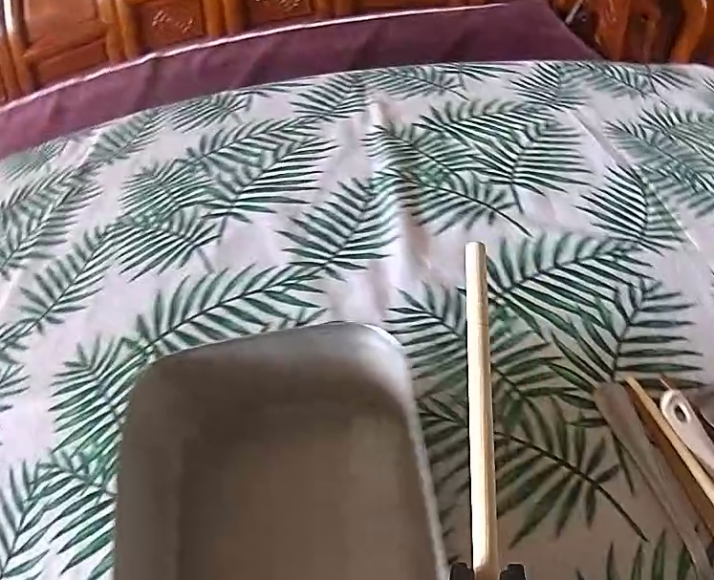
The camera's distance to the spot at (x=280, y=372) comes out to 26.5 centimetres.
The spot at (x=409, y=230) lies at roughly 38.1 centimetres from the camera.
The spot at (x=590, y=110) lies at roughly 50.6 centimetres from the camera.
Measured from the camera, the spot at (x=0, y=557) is 24.6 centimetres away.
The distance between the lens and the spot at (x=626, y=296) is 32.4 centimetres.
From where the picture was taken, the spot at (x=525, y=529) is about 22.8 centimetres away.
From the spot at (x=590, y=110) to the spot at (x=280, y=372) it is 40.2 centimetres.
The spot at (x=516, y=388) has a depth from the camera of 28.4 centimetres.
